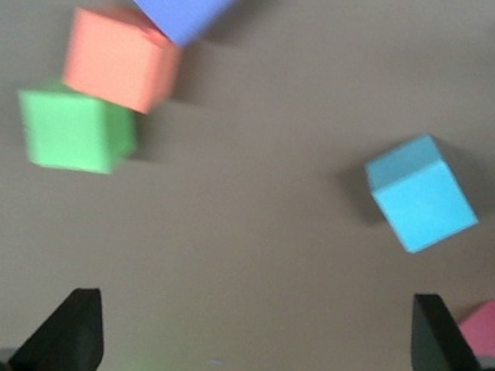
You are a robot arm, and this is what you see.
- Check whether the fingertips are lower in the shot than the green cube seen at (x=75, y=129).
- yes
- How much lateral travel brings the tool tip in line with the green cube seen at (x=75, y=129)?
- left 156 millimetres
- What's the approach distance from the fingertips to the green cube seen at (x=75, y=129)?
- 243 millimetres
